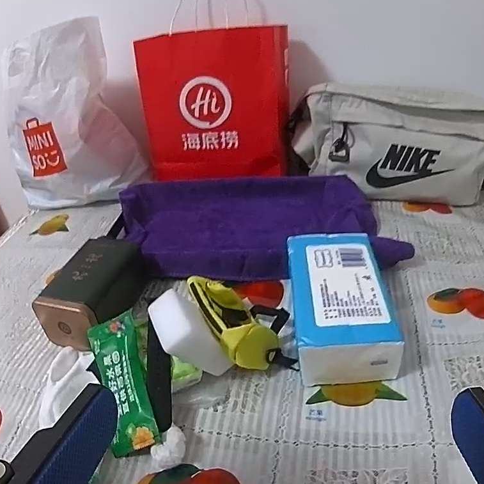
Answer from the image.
<question>Tell me the width of the blue tissue pack in the real world. [metres] A rough figure will do. Digits only.</question>
<answer>0.09</answer>
<question>Camera-to-white sponge block at (186, 337) range? [metres] A rough figure will do. Digits only.</question>
<answer>0.29</answer>
<question>Tell me the distance from the viewpoint to the blue tissue pack. [metres] A rough figure will do. Digits only.</question>
<answer>0.32</answer>
